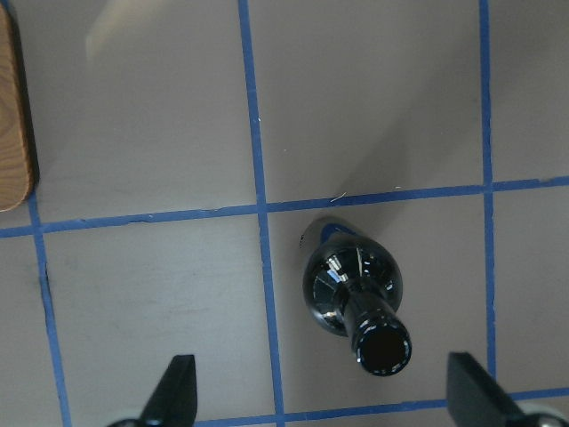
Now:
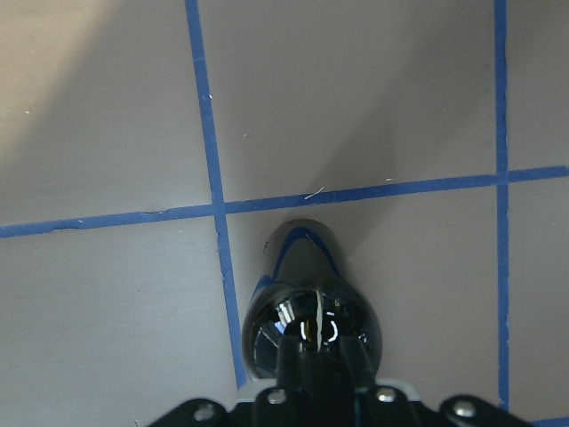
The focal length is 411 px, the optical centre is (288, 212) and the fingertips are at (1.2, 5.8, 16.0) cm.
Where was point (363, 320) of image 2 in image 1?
[391, 271]
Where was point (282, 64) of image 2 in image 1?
[316, 95]
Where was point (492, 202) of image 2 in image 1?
[481, 207]
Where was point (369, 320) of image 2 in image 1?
[395, 272]
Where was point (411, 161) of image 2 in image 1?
[416, 173]
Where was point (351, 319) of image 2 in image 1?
[382, 269]
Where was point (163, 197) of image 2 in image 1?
[217, 198]
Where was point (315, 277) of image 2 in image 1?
[353, 240]
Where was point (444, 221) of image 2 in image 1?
[442, 222]
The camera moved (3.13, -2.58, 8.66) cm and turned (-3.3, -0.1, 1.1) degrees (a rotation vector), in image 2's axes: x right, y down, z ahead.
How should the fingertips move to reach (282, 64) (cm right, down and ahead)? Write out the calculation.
In image 1: (316, 95)
Lens distortion: small
With the camera's turn undone = (316, 95) rotated by (3.3, 0.1, -1.1) degrees = (315, 68)
Disparity in x = 315 − 282 = 33 px
Pixels from centre = 315 − 288 = 27 px
Depth = (focal length × move right − pixels from centre × move ahead) / disparity = (411 × 3.13 − 27 × 8.66) / 33 = (1286.43 − 233.82) / 33 = 1052.61 / 33 = 31.9 cm
Right of the camera = (x − centre x) × depth / focal length = (282 − 288) × 31.9 / 411 = -0.5 cm
Down from the camera = (y − centre y) × depth / focal length = (64 − 212) × 31.9 / 411 = -11.5 cm
Offset = (right, down, depth) − fingertips = (-0.5, -11.5, 31.9) − (1.2, 5.8, 16.0) = (-1.7, -17.3, 15.9) cm
Between the fingers? no
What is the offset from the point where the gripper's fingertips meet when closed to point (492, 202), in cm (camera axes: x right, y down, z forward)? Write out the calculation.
In image 1: (481, 207)
Lens distortion: small
With the camera's turn undone = (481, 207) rotated by (3.3, 0.1, -1.1) degrees = (482, 180)
Disparity in y = 180 − 202 = -22 px
Pixels from centre = 180 − 212 = -32 px
Depth = (focal length × move down − pixels from centre × move ahead) / disparity = (411 × (-2.58) − (-32) × 8.66) / (-22) = (-1060.38 − (-277.12)) / (-22) = -783.26 / (-22) = 35.6 cm
Right of the camera = (x − centre x) × depth / focal length = (492 − 288) × 35.6 / 411 = 17.7 cm
Down from the camera = (y − centre y) × depth / focal length = (202 − 212) × 35.6 / 411 = -0.9 cm
Offset = (right, down, depth) − fingertips = (17.7, -0.9, 35.6) − (1.2, 5.8, 16.0) = (16.5, -6.7, 19.6) cm
Between the fingers? no
